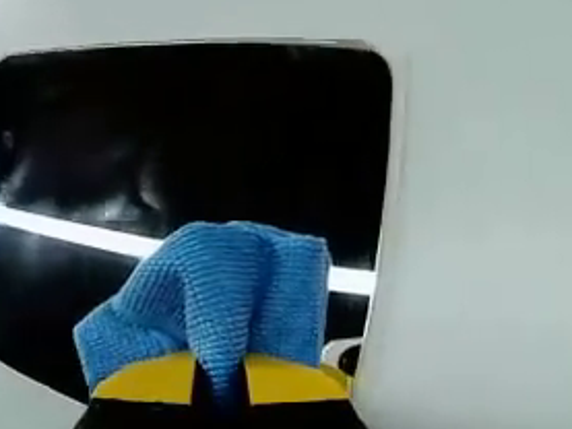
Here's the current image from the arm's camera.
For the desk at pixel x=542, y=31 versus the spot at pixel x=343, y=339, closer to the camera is the spot at pixel x=343, y=339.
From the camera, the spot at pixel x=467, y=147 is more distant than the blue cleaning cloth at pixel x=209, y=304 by 2.0 inches.
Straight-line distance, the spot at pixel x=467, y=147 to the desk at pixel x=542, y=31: 3.1 inches.
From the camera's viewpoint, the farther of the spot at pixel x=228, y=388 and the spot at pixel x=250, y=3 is the spot at pixel x=250, y=3.
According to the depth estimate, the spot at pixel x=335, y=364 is 5.2 inches from the camera.
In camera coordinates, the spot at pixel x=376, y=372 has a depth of 5.3 inches.
